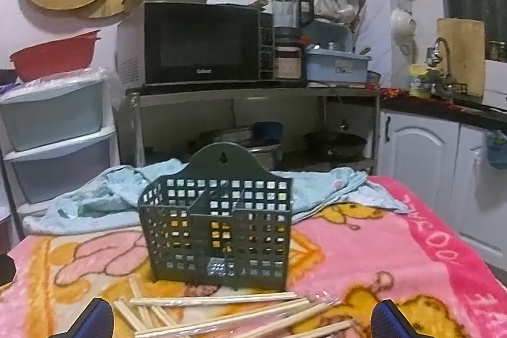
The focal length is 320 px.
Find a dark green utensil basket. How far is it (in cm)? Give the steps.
Pixel: (215, 233)
Endpoints: (138, 208), (292, 221)
Size in pixels = √((292 − 138)² + (221 − 208)²) = 155 px
Actual size ≈ 17.7 cm
Distance = focal length × actual size ÷ size in pixels = 320 × 17.7 ÷ 155 = 36.5 cm
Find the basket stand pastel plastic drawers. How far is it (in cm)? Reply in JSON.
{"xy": [55, 145], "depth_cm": 73.7}
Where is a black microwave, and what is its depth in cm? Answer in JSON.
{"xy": [202, 42], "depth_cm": 84.7}
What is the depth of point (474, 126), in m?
1.036
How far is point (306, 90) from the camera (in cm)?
111.8
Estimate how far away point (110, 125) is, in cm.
85.4
